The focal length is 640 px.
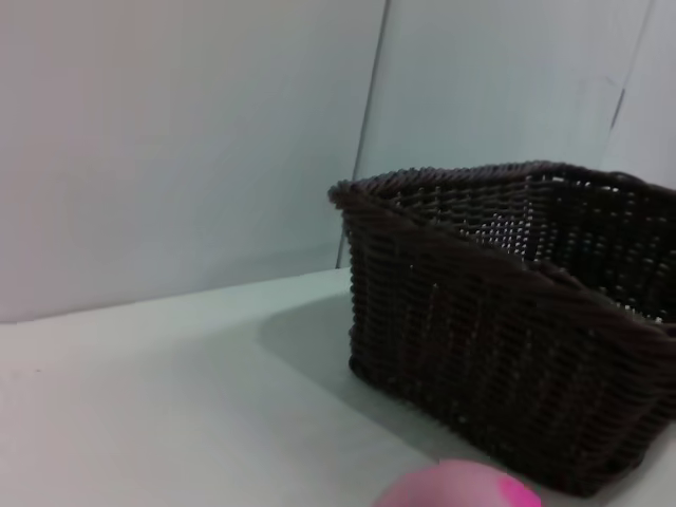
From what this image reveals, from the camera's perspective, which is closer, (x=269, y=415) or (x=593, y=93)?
(x=269, y=415)

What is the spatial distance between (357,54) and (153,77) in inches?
6.37

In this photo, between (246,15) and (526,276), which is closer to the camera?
(526,276)

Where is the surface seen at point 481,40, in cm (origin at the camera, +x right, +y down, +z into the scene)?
(12.9, -18.6, 55.9)

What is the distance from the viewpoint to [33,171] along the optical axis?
0.36m

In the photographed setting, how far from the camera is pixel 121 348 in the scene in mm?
388

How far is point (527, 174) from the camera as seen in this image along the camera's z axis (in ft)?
1.70

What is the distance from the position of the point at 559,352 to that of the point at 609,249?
28.4 centimetres

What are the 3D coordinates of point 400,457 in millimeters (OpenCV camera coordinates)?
(36, 105, 338)

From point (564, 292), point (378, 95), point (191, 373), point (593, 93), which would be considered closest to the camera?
point (564, 292)

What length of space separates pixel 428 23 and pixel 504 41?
0.347 feet

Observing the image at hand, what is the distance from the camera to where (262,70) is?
1.408 ft

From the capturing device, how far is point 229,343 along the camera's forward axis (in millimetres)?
415

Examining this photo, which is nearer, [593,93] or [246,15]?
[246,15]

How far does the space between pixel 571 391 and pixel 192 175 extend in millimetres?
267

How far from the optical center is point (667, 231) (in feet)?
1.69

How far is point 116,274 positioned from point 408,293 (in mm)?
196

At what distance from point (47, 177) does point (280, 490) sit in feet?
0.71

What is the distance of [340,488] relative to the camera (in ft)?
1.01

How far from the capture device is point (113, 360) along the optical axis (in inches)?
14.72

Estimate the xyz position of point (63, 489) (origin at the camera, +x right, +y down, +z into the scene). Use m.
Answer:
(-0.114, 0.100, 0.277)

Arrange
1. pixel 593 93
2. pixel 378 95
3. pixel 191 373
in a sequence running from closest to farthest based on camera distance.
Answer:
pixel 191 373 → pixel 378 95 → pixel 593 93

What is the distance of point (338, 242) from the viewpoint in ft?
1.82
